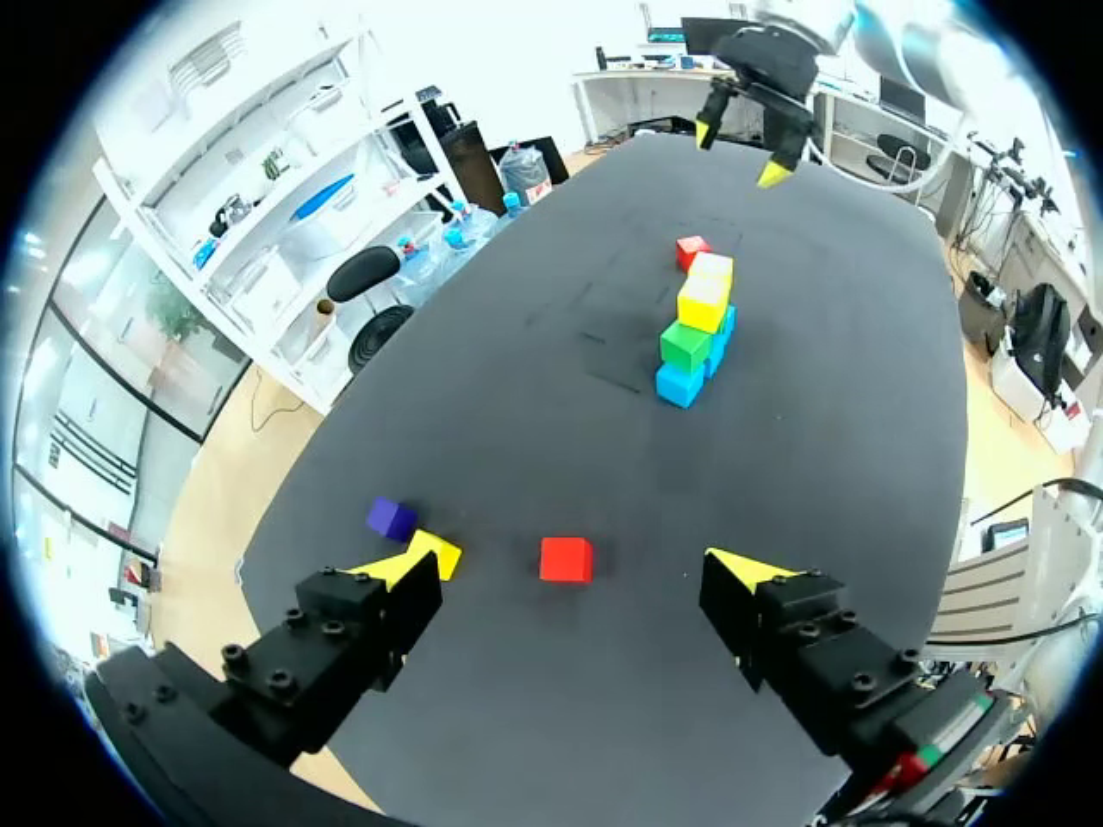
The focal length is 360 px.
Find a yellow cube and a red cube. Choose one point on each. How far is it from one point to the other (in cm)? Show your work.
Yellow cube: pixel (702, 297), depth ≈ 23.8 cm
Red cube: pixel (564, 555), depth ≈ 23.4 cm
Gap in the image plane ≈ 20.5 cm
Depth gap = 23.8 - 23.4 = 0.4 cm
Distance = √(gap in the image plane² + depth gap²) = √(20.5² + 0.4²) = 20.5 cm
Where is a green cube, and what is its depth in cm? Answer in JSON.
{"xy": [683, 345], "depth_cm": 25.7}
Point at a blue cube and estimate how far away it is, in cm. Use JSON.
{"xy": [679, 386], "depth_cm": 27.9}
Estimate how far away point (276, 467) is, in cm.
143.0
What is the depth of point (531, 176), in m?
1.715
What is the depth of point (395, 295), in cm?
119.1
